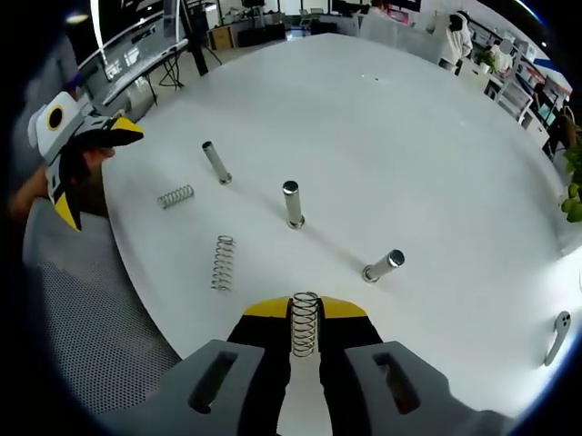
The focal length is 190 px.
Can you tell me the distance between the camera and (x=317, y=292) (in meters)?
0.153

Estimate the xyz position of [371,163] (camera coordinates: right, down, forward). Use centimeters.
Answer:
(8.7, -6.1, 21.7)

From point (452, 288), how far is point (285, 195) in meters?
0.189

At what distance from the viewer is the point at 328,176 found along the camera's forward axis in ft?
0.687

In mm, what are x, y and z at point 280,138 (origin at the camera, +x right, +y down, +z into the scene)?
(-26, -101, 245)

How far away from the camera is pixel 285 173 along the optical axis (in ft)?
0.705

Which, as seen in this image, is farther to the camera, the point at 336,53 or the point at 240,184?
the point at 336,53

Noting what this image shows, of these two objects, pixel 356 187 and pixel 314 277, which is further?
pixel 356 187

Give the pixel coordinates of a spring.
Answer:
[305, 335]

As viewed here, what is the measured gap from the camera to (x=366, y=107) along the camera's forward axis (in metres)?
0.280

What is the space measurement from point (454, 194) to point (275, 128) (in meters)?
0.265

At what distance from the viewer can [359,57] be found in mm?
446

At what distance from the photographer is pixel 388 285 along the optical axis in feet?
0.492

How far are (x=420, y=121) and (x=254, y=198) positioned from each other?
12.22 inches

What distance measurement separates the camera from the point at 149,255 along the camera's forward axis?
0.174 metres

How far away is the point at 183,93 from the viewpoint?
394 millimetres

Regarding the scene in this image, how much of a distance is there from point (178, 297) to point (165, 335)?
4.9cm
